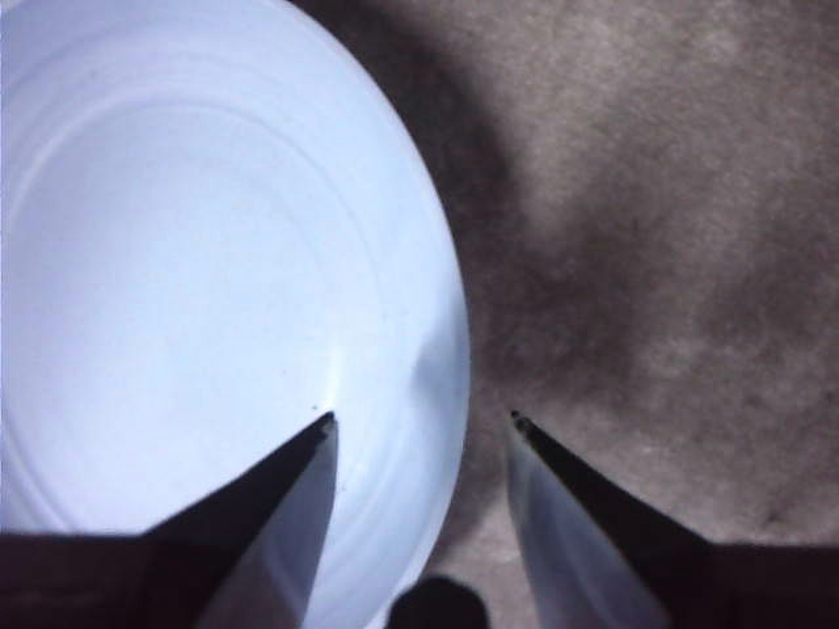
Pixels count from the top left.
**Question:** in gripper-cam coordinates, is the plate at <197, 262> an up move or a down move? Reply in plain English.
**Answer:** In the wrist camera frame, the gripper points at the plate at <197, 262> by going up.

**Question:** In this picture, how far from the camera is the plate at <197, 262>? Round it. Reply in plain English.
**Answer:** From where the picture was taken, the plate at <197, 262> is about 0.17 meters away.

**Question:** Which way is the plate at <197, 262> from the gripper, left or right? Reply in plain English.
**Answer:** To bring the tool in line with the plate at <197, 262>, nudge it left.

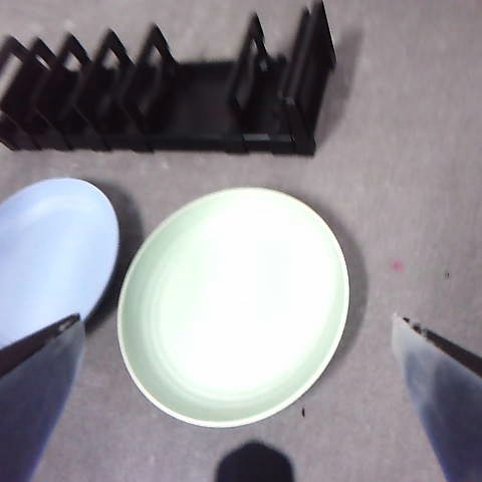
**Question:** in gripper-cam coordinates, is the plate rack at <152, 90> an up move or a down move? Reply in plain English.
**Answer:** In the wrist camera frame, the gripper points at the plate rack at <152, 90> by going up.

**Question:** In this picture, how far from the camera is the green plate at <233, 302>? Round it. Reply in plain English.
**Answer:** From where the picture was taken, the green plate at <233, 302> is about 0.39 meters away.

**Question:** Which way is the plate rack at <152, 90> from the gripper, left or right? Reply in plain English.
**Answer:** To bring the tool in line with the plate rack at <152, 90>, nudge it left.

